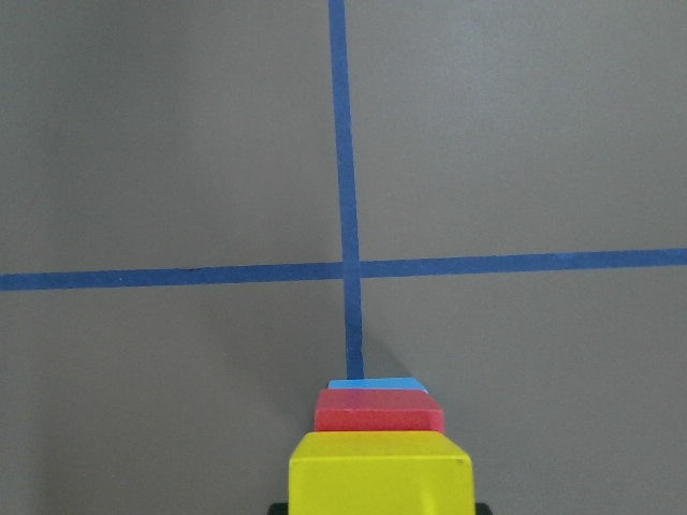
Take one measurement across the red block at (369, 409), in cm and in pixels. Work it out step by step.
Physical size ≈ 5.2 cm
Endpoints: (316, 409), (441, 411)
Apparent size = sqrt((441 - 316)^2 + (411 - 409)^2) = 125 px
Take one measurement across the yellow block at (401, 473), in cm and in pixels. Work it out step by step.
Physical size ≈ 5.6 cm
Endpoints: (289, 473), (471, 473)
Apparent size = 471 - 289 = 182 px
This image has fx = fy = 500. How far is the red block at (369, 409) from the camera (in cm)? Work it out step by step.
Depth = focal length * physical size / apparent size = 500 * 5.2 / 125 = 20.8 cm
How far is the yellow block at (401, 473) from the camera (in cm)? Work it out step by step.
Depth = focal length * physical size / apparent size = 500 * 5.6 / 182 = 15.4 cm
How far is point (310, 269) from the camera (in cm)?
29.5
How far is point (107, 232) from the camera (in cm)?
30.0
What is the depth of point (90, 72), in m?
0.31
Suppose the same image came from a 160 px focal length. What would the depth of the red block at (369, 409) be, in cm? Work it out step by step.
Depth = focal length * physical size / apparent size = 160 * 5.2 / 125 = 6.7 cm
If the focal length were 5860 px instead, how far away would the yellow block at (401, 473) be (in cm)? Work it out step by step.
Depth = focal length * physical size / apparent size = 5860 * 5.6 / 182 = 180.3 cm
